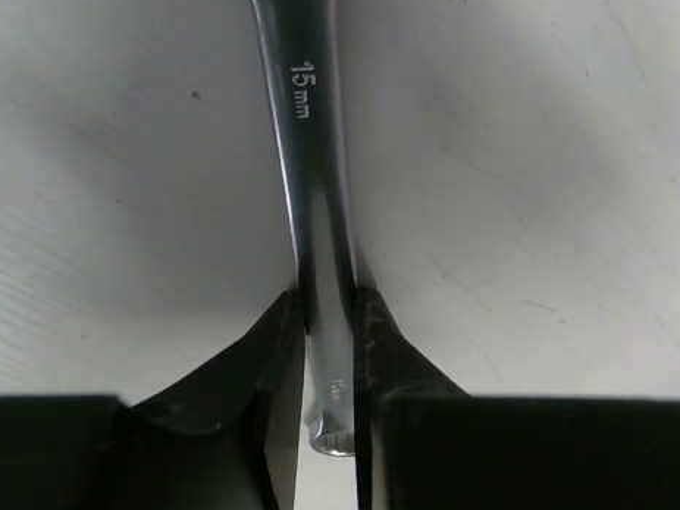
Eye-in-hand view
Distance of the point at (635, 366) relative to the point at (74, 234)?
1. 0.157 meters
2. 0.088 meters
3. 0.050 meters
1

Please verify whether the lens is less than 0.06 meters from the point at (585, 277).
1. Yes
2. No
2

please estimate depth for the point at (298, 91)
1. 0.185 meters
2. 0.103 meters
2

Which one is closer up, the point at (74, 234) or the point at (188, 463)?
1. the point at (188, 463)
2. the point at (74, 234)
1

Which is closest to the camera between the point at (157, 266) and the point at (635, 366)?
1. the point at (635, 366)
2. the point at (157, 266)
2

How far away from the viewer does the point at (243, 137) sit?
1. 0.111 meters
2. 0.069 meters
1

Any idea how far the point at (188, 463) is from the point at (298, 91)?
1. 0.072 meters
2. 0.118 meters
1

